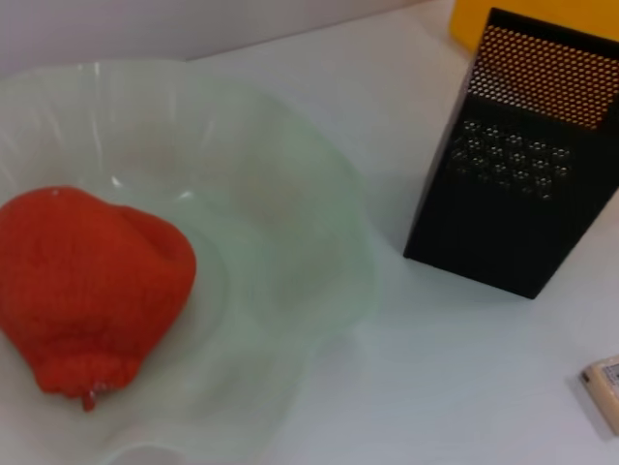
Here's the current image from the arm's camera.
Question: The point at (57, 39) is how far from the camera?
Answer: 34.9 cm

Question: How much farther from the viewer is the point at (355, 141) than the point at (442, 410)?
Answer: 10.4 cm

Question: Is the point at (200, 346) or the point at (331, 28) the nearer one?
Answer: The point at (200, 346)

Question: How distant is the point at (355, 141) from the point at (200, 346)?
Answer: 16.9 cm

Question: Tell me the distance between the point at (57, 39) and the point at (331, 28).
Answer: 19.6 cm

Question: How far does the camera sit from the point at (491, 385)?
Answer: 27.8 cm

